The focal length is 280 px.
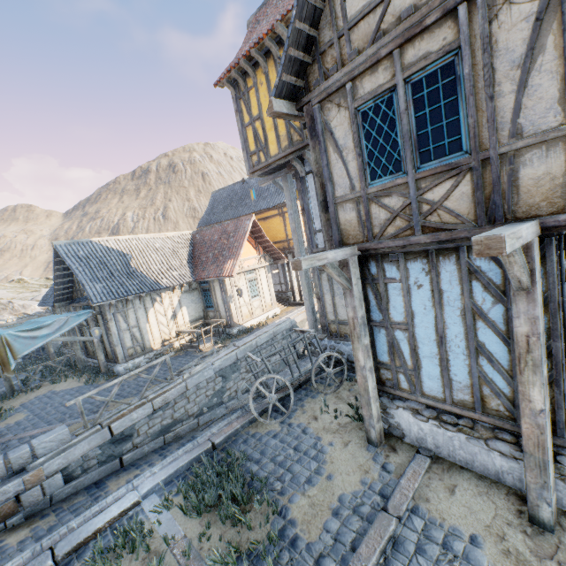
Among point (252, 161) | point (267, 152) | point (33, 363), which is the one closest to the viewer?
point (267, 152)

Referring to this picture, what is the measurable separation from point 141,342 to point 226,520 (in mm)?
10936

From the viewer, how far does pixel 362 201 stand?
516 cm

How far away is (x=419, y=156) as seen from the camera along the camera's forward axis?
4.26 m

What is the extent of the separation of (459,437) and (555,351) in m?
2.23

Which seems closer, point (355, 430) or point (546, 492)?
point (546, 492)

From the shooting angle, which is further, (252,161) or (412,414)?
(252,161)

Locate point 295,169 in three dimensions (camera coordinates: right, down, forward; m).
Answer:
(0.42, -3.70, 9.20)

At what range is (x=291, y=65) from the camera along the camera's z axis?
5.20m

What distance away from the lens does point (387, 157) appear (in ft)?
15.2

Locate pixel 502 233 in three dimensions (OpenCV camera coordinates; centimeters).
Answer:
(195, -44, 251)

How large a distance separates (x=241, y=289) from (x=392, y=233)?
449 inches

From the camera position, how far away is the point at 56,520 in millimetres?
6832

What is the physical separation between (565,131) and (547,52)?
0.87 m

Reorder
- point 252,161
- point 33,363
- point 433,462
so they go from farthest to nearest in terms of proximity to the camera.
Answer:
point 33,363 > point 252,161 > point 433,462

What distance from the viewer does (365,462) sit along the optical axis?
545 cm

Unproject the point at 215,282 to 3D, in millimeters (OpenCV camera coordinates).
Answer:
(-3784, -25, 15828)

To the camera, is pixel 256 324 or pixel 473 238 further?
pixel 256 324

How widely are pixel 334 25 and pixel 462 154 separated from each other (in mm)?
3184

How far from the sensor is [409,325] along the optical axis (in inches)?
204

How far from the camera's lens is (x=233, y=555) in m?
3.97

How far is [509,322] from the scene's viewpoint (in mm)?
4000

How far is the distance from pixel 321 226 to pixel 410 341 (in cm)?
471
